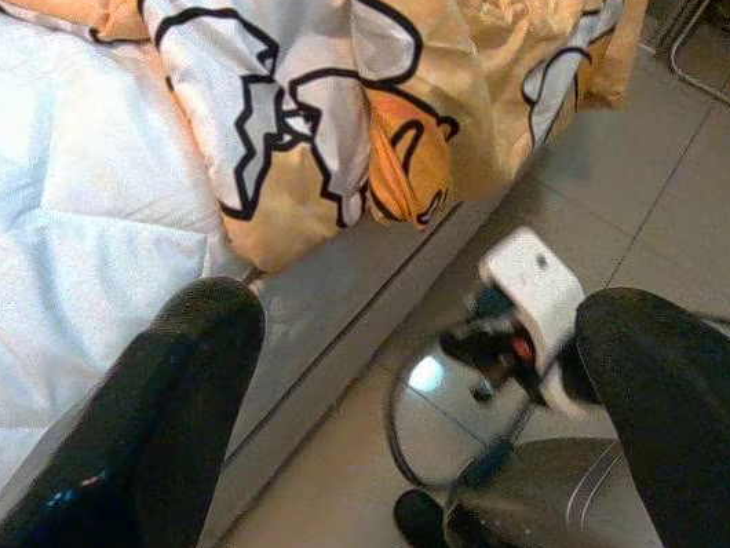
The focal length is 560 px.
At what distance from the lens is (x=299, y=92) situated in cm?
35.2

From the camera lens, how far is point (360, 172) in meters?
0.388

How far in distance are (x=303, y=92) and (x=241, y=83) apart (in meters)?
0.043

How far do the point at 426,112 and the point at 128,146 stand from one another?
7.11 inches

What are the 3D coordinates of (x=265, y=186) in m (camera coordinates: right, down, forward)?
(-0.058, -0.051, 0.329)

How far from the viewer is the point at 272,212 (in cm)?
33.1

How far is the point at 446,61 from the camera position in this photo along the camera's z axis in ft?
1.170

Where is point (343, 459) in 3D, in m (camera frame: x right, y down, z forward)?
(-0.030, 0.266, 0.811)

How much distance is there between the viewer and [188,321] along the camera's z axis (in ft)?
0.262

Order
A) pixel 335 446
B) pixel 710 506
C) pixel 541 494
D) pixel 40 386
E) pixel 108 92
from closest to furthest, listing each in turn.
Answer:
1. pixel 710 506
2. pixel 40 386
3. pixel 108 92
4. pixel 541 494
5. pixel 335 446

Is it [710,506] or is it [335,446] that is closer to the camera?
[710,506]

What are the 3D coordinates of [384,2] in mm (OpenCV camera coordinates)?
(12, -161, 332)

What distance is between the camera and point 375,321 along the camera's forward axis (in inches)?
24.61

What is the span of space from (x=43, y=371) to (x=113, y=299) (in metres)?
0.047

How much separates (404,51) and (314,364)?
326 mm

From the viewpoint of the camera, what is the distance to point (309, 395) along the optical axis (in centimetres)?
60.0

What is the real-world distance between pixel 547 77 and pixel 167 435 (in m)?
0.584

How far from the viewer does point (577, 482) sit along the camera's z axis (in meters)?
0.354

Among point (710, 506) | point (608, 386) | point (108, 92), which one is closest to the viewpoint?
point (710, 506)

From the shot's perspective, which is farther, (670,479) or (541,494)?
(541,494)

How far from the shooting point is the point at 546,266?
333 millimetres

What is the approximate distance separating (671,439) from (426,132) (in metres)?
0.318

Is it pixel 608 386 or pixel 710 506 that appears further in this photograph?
pixel 608 386
